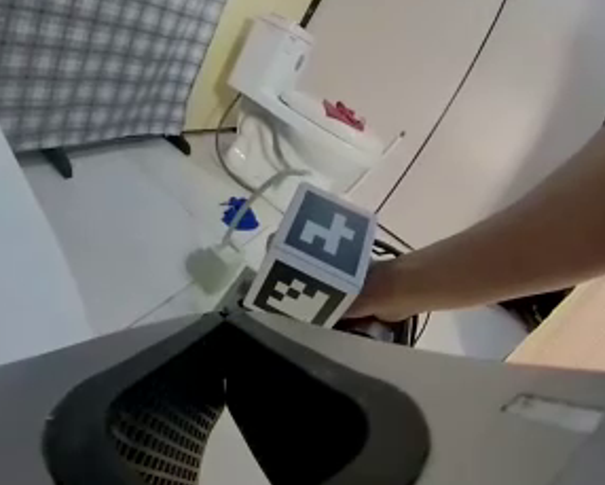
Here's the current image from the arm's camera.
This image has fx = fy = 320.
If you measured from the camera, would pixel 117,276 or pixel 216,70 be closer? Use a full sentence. When pixel 117,276 and pixel 216,70 are compared by distance to the camera, the closer is pixel 117,276.
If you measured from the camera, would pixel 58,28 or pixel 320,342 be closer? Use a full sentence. When pixel 58,28 and pixel 320,342 are compared by distance to the camera, the closer is pixel 320,342.
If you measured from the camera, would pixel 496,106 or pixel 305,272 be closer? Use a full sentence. When pixel 496,106 and pixel 305,272 are compared by distance to the camera, the closer is pixel 305,272.
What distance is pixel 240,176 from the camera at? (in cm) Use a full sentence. The range from the camera to pixel 240,176 is 131.9 cm.
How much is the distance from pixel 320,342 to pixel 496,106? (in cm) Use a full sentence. Measured point to point, pixel 320,342 and pixel 496,106 are 181.1 cm apart.
